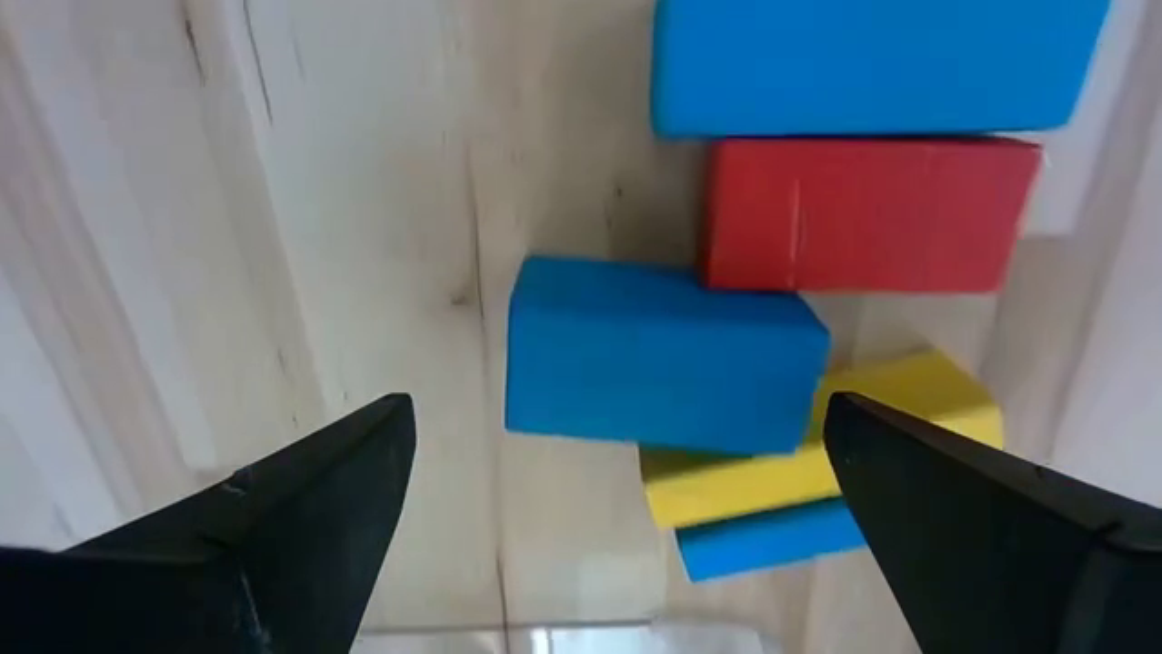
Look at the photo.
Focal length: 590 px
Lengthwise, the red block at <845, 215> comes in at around 2.3 inches.
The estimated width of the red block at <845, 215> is 1.1 inches.
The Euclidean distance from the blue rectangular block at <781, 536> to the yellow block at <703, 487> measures 0.9 inches.
